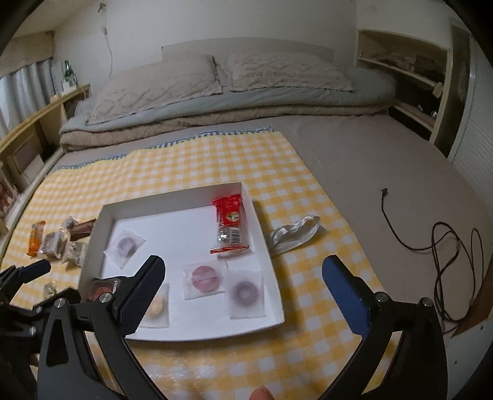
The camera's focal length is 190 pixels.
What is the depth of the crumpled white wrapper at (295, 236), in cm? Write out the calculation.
Real size ≈ 3.9 cm
Endpoints: (290, 224), (299, 245)
Size in the image = √((299 - 290)² + (245 - 224)²) = 23 px
Depth = focal length × real size / size in the image = 190 × 3.9 / 23 = 32.2 cm
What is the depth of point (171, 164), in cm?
50.1
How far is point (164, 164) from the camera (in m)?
0.502
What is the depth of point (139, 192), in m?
0.426
